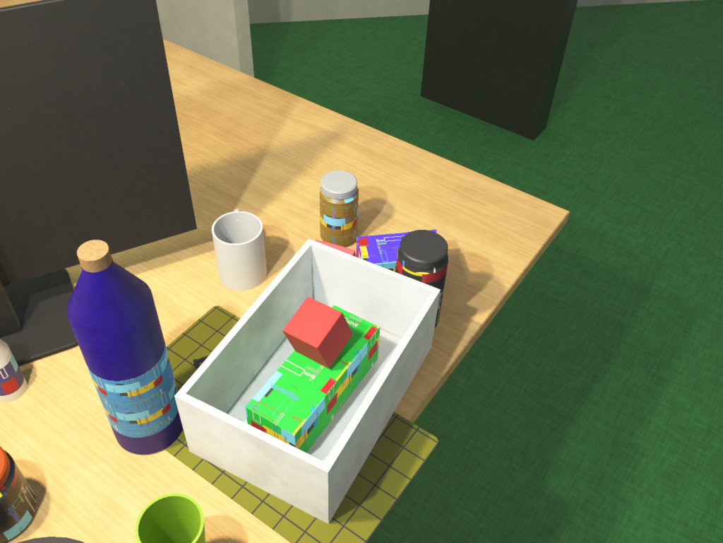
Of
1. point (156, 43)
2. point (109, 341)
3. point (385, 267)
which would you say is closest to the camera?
point (109, 341)

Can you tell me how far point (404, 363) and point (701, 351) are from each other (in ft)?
4.656

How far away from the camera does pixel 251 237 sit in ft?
3.671

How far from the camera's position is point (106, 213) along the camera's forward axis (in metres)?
0.995

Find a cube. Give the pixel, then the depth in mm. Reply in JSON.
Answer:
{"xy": [318, 331], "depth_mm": 875}

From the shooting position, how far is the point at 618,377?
6.368 ft

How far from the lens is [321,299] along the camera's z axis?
1.074 meters

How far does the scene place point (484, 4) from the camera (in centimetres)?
248.4

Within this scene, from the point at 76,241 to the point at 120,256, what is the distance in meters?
0.149

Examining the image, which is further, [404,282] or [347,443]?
[404,282]

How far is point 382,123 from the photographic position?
108.10 inches

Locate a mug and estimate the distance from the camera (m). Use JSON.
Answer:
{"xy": [240, 257], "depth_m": 1.056}

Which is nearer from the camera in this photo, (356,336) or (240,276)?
(356,336)

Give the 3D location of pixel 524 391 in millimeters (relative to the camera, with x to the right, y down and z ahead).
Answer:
(429, 314, 1902)

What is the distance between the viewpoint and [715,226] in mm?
2383

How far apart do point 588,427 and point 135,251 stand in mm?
1226

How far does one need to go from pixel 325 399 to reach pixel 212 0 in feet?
6.111

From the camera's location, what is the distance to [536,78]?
253.4 cm

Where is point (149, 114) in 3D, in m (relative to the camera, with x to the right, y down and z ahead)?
(-0.271, -0.200, 0.927)
